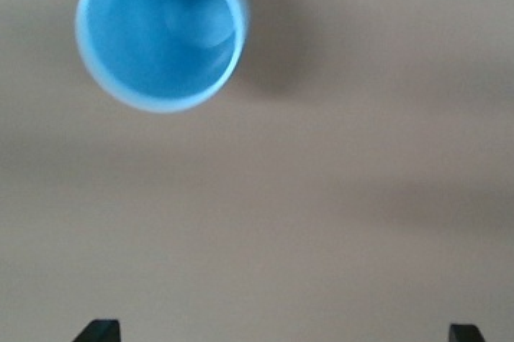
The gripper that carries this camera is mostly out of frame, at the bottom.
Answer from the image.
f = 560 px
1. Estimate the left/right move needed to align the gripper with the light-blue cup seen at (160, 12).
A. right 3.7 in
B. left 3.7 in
B
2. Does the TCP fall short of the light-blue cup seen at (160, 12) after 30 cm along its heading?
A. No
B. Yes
A
